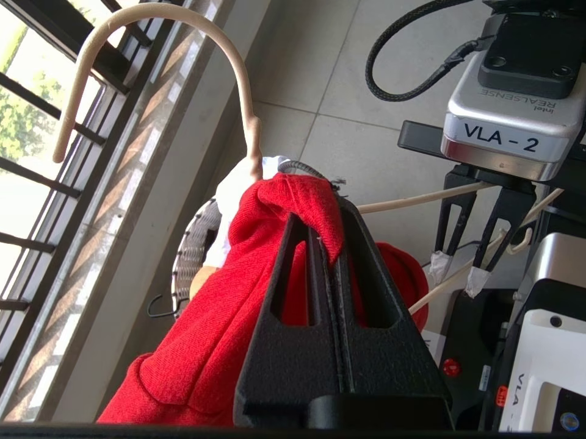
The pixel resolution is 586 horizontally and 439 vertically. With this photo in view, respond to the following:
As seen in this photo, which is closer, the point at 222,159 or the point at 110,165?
the point at 110,165

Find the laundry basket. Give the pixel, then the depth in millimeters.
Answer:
[189, 255], 776 millimeters

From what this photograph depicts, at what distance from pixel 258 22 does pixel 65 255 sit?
2.785 feet

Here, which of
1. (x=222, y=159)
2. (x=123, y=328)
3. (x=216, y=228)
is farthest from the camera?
(x=222, y=159)

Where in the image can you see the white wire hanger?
(154, 11)

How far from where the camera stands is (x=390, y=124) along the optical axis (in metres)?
1.100

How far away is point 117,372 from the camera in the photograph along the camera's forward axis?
104.6 cm

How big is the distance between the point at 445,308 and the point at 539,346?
334 millimetres

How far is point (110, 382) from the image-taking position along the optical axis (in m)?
1.030

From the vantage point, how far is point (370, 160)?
42.81 inches

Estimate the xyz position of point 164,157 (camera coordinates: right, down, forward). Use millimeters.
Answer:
(-314, -152, 962)

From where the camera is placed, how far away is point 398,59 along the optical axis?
1.145 m

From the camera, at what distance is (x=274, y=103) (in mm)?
1217

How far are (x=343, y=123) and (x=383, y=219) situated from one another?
11.93 inches

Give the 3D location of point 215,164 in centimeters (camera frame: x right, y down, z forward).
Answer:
(-23.6, -16.4, 119.4)

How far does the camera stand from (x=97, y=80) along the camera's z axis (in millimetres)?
955

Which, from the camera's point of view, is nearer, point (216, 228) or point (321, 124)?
point (216, 228)

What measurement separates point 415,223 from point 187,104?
0.647 m

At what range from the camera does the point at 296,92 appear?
120.7 cm
